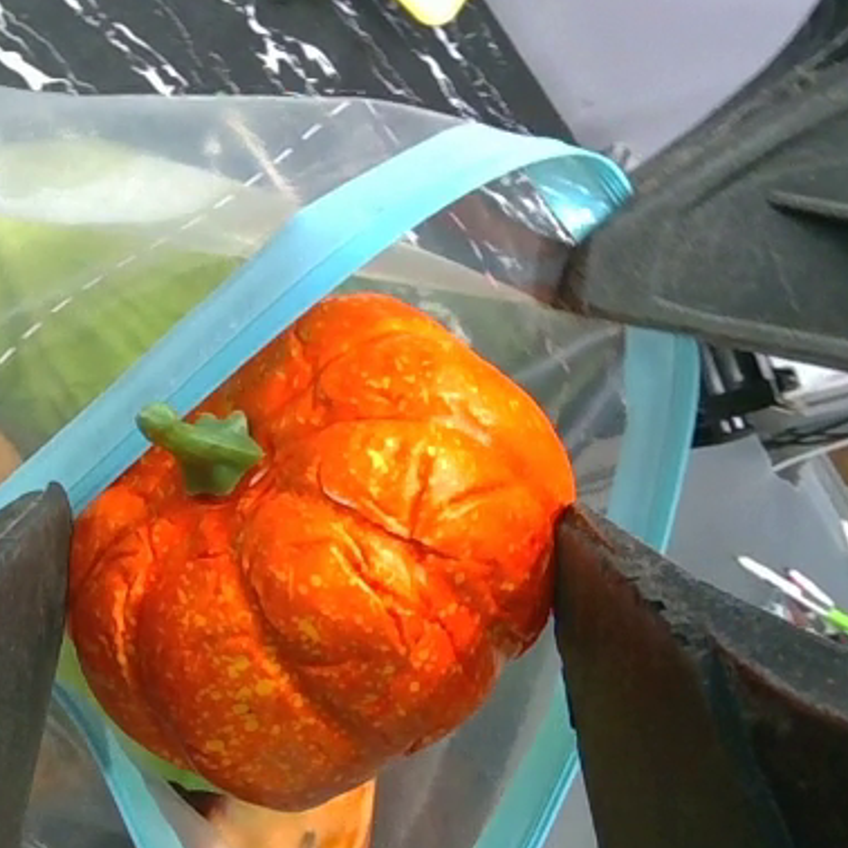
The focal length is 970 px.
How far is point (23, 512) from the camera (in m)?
0.13
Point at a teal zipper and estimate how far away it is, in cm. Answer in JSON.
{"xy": [286, 292], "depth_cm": 12.8}
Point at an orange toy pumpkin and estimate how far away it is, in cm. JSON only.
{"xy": [330, 530], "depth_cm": 12.0}
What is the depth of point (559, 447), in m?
0.14
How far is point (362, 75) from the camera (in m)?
0.59
